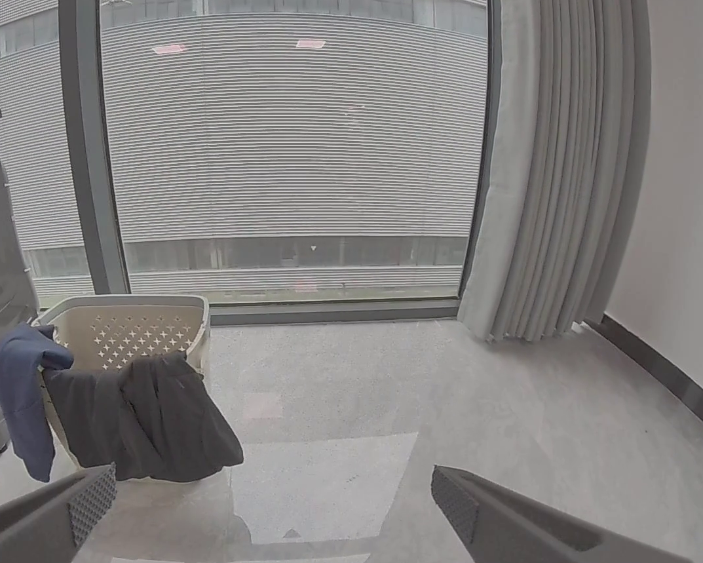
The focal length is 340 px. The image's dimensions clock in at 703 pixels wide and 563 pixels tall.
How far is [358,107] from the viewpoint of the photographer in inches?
45.75

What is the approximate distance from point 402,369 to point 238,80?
110.4 centimetres

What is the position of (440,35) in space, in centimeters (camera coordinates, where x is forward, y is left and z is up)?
(113.5, -37.2, 90.4)

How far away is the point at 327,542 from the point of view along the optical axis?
547 millimetres

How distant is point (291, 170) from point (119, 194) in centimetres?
64.1

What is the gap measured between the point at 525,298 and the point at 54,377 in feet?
4.64

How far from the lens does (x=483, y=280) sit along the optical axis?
1.26 m

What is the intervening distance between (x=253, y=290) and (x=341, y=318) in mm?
367

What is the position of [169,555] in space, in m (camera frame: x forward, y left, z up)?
(0.448, 0.304, -0.507)

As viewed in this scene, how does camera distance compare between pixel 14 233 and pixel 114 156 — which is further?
pixel 114 156

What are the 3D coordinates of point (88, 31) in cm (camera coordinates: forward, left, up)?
(73.1, 77.8, 83.3)

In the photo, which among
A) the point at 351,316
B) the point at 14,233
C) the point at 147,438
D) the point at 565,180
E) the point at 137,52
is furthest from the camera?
the point at 351,316

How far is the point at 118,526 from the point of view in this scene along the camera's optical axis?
0.47 metres

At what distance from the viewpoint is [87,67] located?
2.514 feet

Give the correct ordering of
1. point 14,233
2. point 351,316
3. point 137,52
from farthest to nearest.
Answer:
point 351,316 > point 137,52 > point 14,233

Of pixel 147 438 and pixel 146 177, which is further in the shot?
pixel 146 177

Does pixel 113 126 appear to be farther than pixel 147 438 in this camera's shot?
Yes

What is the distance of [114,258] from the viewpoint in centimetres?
104.9

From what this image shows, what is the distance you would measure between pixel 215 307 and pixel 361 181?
74.6 cm

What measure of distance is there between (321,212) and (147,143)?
2.231 feet

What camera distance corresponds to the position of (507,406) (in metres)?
0.98

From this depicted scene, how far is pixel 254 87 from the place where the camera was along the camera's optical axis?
104.0 centimetres

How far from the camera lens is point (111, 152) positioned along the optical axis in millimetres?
968
